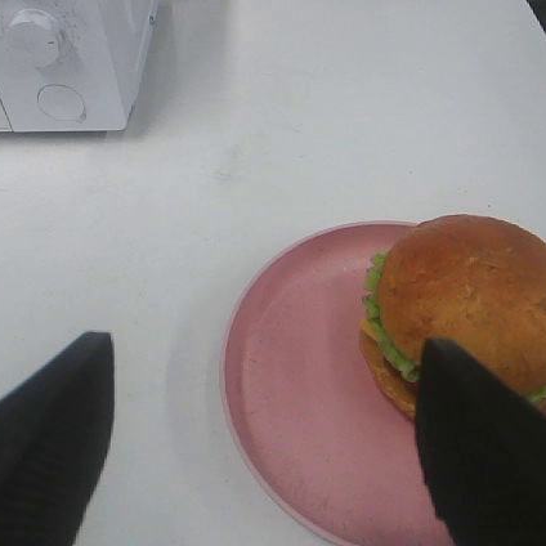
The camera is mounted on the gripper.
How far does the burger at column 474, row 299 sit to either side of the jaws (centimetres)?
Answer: Right: 10.1cm.
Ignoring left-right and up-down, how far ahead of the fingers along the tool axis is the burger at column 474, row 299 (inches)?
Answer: 6.8in.
